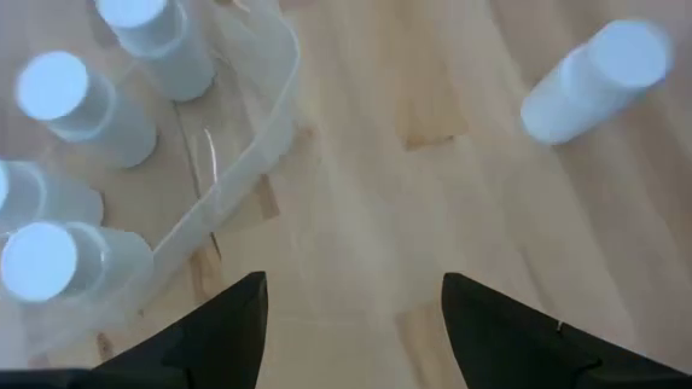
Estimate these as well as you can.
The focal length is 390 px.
**To bring the white cap at pixel (60,92) and the gripper together by moving only the white cap at pixel (60,92), which way should it go in the camera view: right or left?**
Right.

**Would 'it's to the right of the bottle at pixel (614,67)' be a correct hint for locating the white cap at pixel (60,92) in this photo?**
No.

